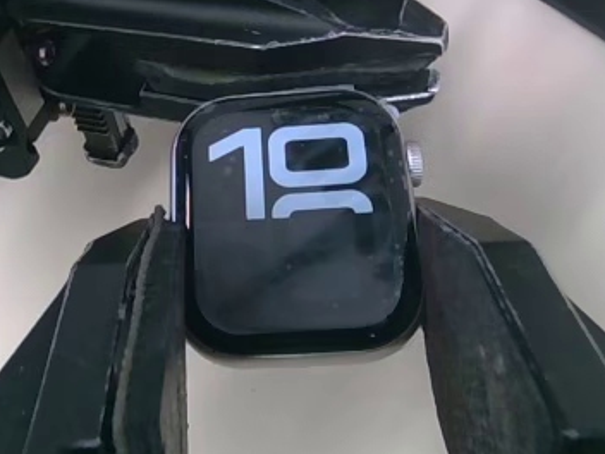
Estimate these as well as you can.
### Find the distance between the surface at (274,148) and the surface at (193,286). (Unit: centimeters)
2.2 centimeters

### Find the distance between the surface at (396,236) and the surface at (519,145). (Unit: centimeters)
7.3 centimeters

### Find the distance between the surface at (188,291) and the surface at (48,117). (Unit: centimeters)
5.4 centimeters

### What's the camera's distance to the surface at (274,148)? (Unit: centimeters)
9.7 centimeters

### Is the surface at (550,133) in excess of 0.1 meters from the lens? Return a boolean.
True

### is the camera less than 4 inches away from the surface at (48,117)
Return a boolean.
False

